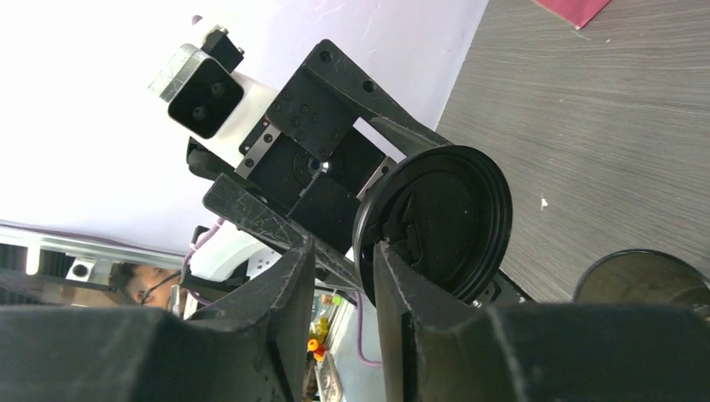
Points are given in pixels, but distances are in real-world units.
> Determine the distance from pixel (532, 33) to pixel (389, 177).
48.0cm
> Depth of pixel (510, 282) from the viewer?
44.6cm
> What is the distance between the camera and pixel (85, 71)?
60.9cm
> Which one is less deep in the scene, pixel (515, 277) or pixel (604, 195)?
pixel (604, 195)
